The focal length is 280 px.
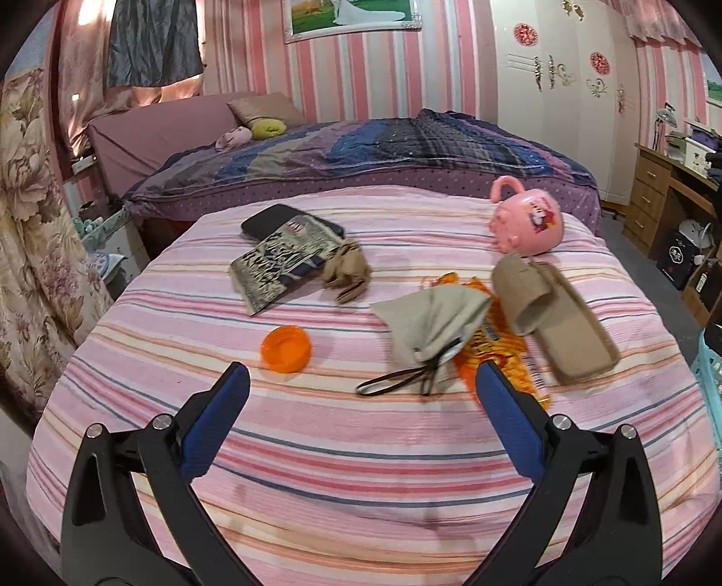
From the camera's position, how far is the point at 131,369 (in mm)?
188

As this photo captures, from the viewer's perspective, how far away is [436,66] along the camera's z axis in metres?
1.905

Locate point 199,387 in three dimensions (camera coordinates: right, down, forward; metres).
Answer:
(-0.124, 0.078, 0.180)

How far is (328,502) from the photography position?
0.117 meters

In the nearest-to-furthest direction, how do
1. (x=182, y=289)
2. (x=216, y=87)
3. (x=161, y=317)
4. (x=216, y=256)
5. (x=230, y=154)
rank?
(x=161, y=317)
(x=182, y=289)
(x=216, y=256)
(x=230, y=154)
(x=216, y=87)

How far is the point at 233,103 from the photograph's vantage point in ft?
6.087

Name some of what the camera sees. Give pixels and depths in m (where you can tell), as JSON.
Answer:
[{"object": "bed", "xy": [361, 473], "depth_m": 0.131}, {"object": "orange wrapper", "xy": [497, 356]}, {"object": "grey pouch", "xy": [433, 320], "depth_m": 0.191}, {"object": "orange cap", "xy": [285, 348], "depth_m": 0.204}]

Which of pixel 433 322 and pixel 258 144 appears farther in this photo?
pixel 258 144

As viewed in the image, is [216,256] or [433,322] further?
[216,256]

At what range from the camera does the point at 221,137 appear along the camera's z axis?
4.622ft

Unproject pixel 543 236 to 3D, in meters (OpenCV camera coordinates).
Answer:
(0.200, -0.055, 0.255)

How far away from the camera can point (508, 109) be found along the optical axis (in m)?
1.559

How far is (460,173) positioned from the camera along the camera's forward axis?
2.473 ft

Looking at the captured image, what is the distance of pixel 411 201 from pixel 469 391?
11.61 inches

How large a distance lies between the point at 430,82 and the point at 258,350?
274.6cm

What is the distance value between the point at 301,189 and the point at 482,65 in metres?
2.345

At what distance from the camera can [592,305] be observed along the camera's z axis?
0.206 metres

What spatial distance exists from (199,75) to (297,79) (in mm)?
1089
